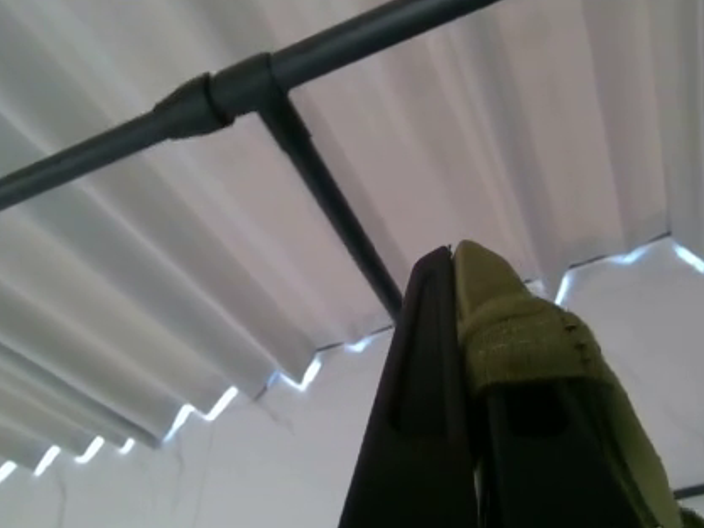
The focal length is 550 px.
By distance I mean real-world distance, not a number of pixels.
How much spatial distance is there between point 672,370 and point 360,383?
2.716 feet

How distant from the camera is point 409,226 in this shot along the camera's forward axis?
1.39m

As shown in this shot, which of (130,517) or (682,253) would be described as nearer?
(682,253)

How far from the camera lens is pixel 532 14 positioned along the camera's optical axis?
1013 millimetres

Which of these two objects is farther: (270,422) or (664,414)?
(270,422)

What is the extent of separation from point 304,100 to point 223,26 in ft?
0.65

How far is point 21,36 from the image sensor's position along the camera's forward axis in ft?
3.45

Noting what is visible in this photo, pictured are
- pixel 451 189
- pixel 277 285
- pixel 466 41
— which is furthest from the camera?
pixel 277 285

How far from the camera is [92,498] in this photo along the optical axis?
1763 mm

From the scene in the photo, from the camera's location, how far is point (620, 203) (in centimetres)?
132.6

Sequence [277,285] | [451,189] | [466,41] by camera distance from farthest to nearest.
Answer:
[277,285] → [451,189] → [466,41]

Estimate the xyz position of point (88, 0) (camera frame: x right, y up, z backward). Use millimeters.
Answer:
(-444, 450, -993)

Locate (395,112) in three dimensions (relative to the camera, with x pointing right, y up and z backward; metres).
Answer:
(0.098, 0.321, -1.158)

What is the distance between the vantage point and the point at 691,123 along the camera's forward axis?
3.698 feet

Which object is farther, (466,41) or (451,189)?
(451,189)

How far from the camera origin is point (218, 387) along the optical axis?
68.57 inches

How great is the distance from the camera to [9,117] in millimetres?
1117

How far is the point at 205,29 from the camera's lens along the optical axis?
39.93 inches

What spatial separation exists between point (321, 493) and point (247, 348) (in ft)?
1.56

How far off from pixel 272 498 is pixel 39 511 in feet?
2.86

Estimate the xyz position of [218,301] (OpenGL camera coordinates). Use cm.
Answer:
(-34.0, -9.8, -147.2)

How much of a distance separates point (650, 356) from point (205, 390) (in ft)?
4.23

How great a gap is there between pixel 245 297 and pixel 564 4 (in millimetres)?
1045
